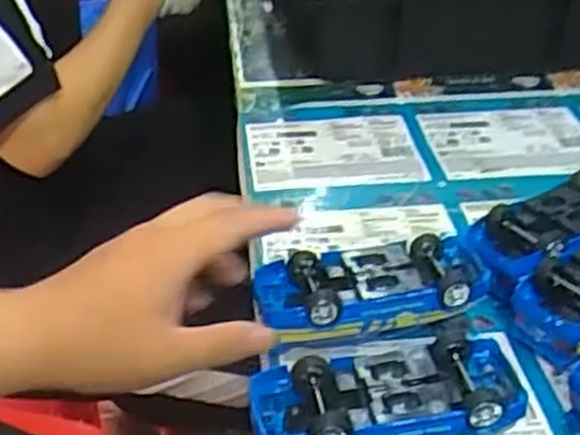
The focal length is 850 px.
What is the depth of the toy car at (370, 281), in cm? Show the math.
Endpoints: (254, 302), (487, 271)
Physical size ≈ 14.0 cm
Size in the image = √((487 - 254)² + (302 - 271)²) = 235 px
Distance = focal length × physical size / size in the image = 850 × 14.0 / 235 = 50.6 cm
